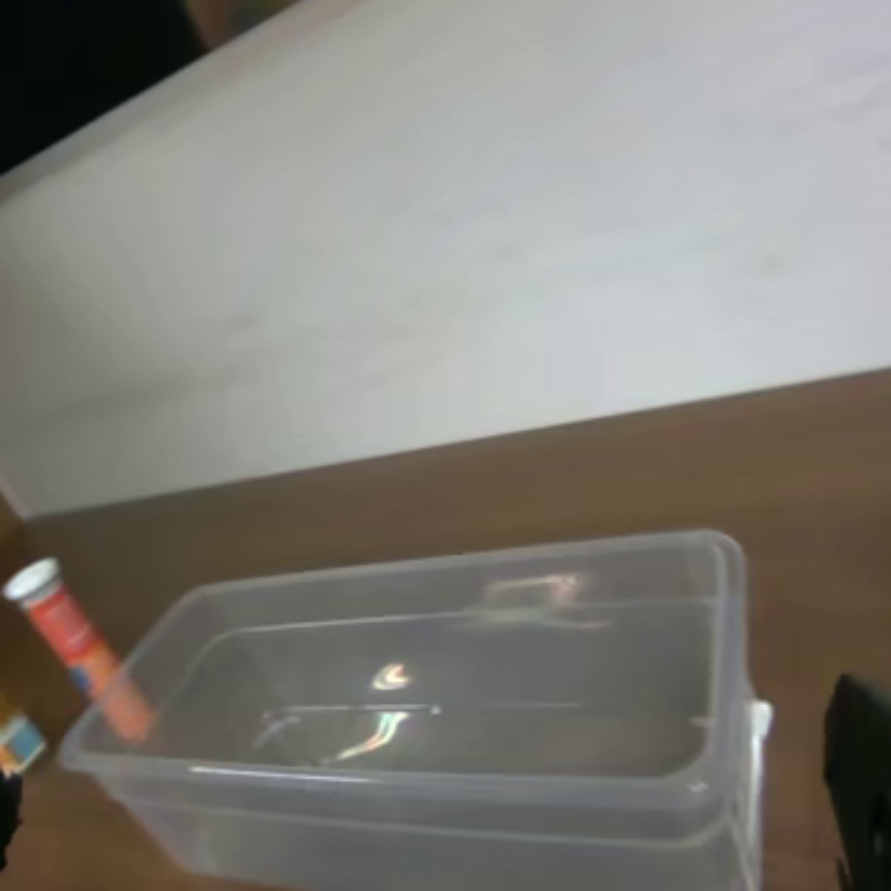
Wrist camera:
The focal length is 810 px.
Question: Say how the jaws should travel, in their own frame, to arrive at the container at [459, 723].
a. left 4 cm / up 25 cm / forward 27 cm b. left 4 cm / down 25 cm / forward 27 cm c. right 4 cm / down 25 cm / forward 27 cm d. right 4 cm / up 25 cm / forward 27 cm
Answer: c

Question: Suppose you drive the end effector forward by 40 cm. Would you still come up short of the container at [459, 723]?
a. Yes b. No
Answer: b

